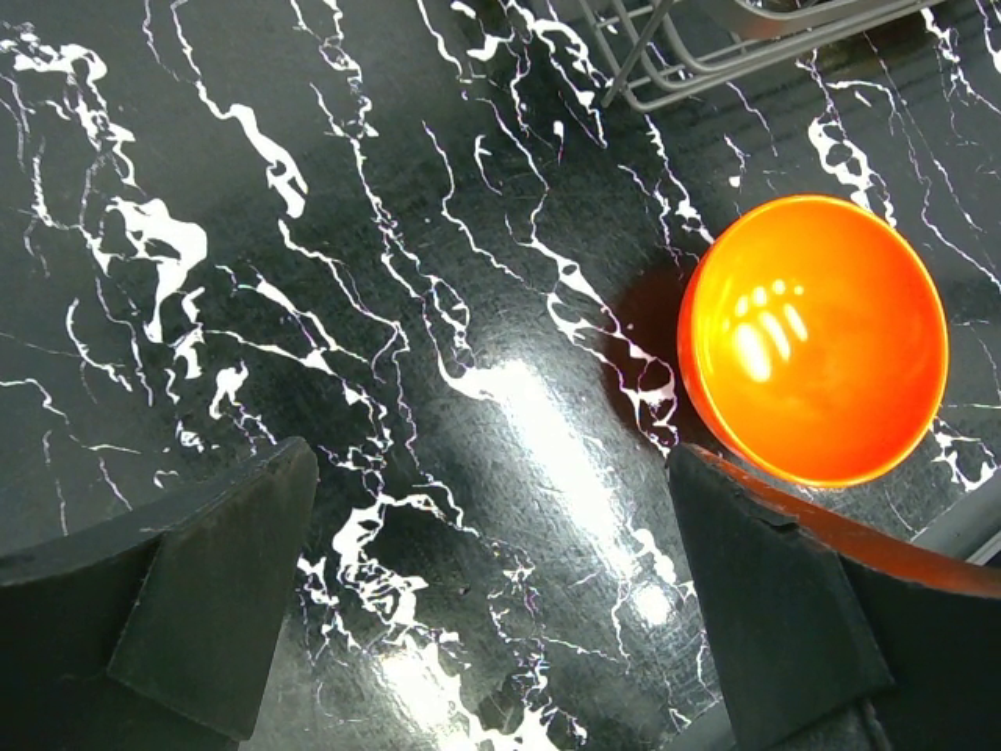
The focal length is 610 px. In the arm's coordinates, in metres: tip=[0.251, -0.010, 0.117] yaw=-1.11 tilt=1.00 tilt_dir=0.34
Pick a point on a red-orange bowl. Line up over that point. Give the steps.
Red-orange bowl: at (814, 337)
Where the gripper would land: (449, 458)
Gap right in the picture ≈ 0.155 m
Gap up in the picture ≈ 0.054 m
Picture right, in the arm's axes = (cos(yaw), sin(yaw)) = (cos(-1.11), sin(-1.11)) = (0.445, -0.896)
Picture up, in the arm's axes = (-sin(yaw), cos(yaw)) = (0.896, 0.445)
Move = gap right * picture right + gap up * picture up = 0.155 * (0.445, -0.896) + 0.054 * (0.896, 0.445) = (0.117, -0.115) m
Target = tip + move = (0.251, -0.010) + (0.117, -0.115) = (0.368, -0.125) m
Length of the move = sqrt(0.117^2 + (-0.115)^2) = 0.164 m
Lined up already (within 0.02 m)? 0.164 >= 0.02, so no
